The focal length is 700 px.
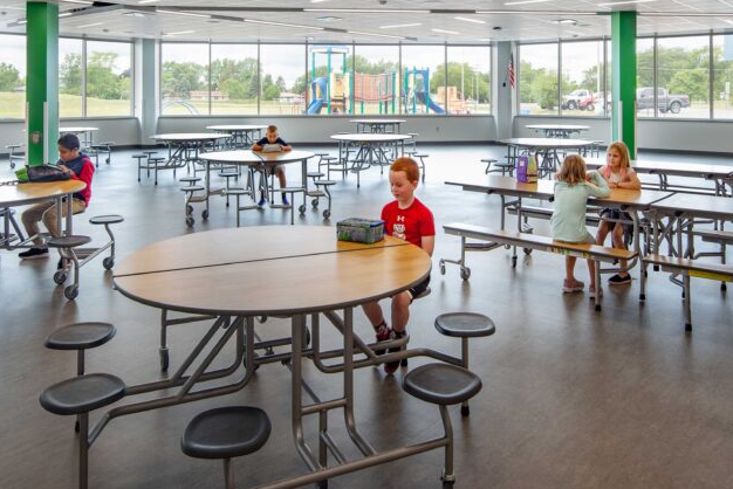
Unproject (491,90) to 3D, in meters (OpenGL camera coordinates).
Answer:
(3.79, 4.71, -21.05)

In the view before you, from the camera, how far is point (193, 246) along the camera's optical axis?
3579 mm

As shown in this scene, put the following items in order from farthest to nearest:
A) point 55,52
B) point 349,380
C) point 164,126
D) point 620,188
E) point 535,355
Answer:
point 164,126 > point 55,52 > point 620,188 > point 535,355 > point 349,380

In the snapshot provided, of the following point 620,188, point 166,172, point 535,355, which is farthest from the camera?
point 166,172

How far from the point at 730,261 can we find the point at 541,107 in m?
14.6

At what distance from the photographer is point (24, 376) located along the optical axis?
12.7 ft

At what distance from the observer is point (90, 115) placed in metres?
18.8

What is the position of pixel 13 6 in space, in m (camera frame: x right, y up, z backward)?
(-6.39, 4.31, -12.20)

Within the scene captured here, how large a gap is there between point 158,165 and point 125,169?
2.12 meters

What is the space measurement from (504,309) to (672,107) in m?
15.6

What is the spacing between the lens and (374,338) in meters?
4.48

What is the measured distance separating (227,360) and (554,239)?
2.73 meters

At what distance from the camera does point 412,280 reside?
113 inches

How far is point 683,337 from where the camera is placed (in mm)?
4566

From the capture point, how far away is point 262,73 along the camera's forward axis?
20.4 metres

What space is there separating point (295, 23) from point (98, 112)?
7208mm

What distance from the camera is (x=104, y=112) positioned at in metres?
19.2

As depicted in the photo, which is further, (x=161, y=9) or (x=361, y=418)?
(x=161, y=9)

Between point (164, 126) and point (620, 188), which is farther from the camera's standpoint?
point (164, 126)

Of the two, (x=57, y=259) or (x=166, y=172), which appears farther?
(x=166, y=172)

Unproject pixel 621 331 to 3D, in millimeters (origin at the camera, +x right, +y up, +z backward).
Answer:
(1684, -570, -4694)

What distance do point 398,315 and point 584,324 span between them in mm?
1561

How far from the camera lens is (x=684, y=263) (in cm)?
488
